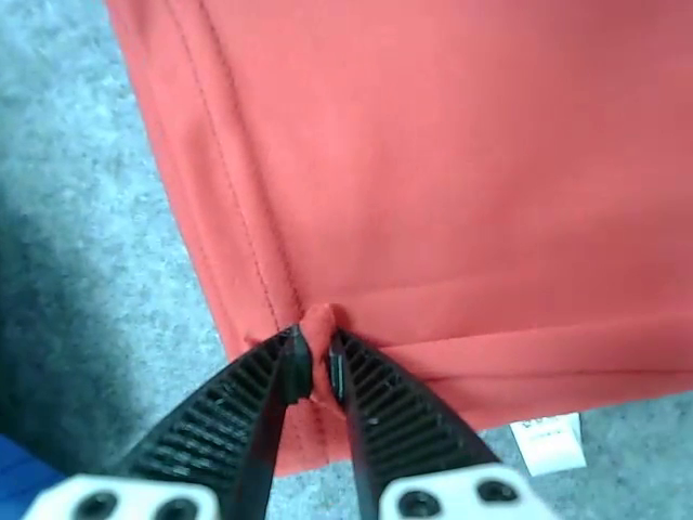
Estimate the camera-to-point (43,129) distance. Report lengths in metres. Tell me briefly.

Estimated at 0.121 metres.

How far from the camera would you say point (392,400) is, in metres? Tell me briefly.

It's 0.098 metres away.

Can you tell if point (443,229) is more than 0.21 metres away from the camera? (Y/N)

N

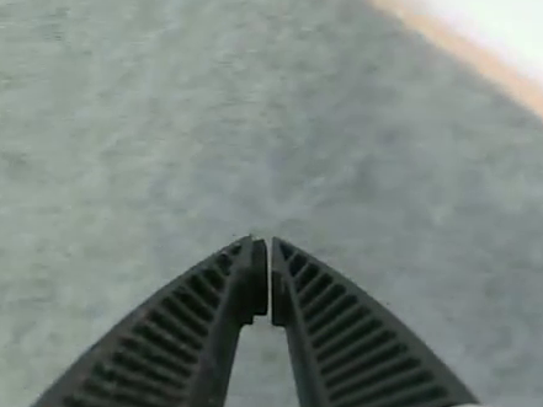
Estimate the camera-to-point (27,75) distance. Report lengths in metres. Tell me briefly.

Estimated at 0.247 metres.

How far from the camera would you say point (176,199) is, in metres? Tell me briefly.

It's 0.228 metres away.

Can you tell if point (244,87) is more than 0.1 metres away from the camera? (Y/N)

Y

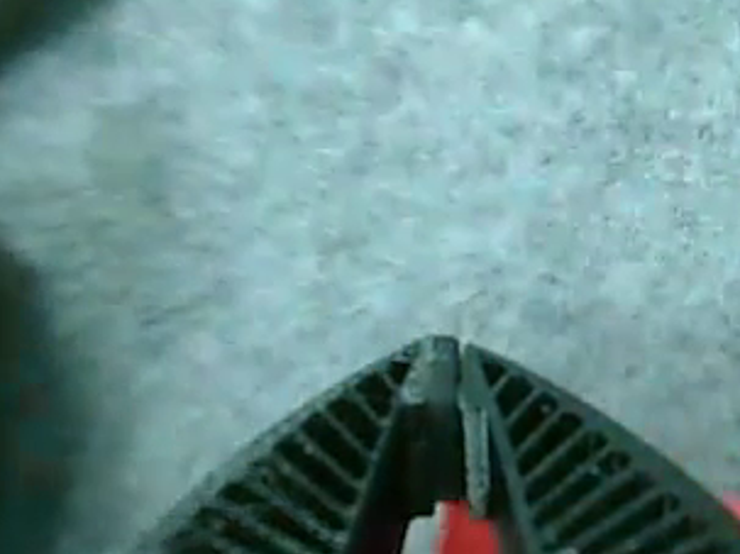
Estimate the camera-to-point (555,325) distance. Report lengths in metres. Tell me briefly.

Estimated at 0.148 metres.

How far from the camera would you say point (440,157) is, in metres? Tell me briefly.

It's 0.151 metres away.

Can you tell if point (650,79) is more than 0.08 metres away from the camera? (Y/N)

Y

